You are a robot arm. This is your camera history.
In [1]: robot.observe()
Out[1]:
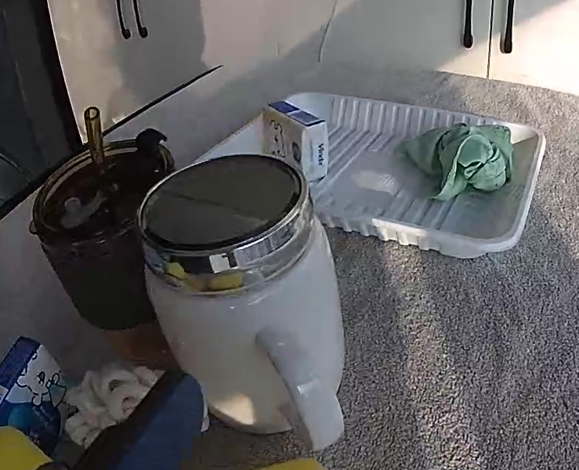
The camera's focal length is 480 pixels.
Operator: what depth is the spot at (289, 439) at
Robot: 23.1 centimeters
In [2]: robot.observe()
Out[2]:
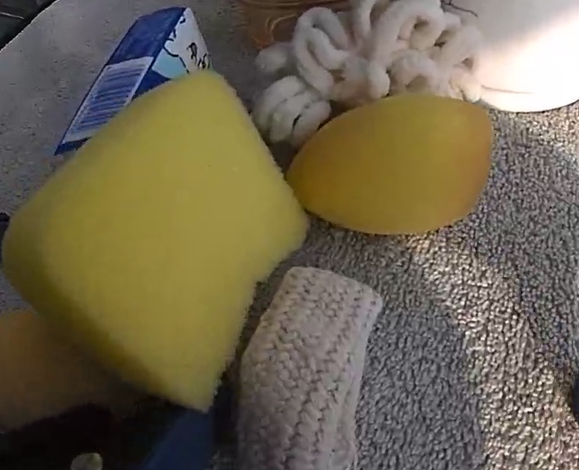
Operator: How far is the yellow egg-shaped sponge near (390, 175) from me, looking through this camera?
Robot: 11.9 centimeters
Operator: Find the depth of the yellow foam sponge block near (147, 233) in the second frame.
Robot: 8.7 centimeters
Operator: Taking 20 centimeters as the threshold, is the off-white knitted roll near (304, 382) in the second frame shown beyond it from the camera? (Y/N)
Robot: N
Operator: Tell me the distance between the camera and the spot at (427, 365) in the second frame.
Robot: 11.6 centimeters
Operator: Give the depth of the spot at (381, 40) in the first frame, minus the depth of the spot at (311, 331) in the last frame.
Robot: 62.1 centimeters
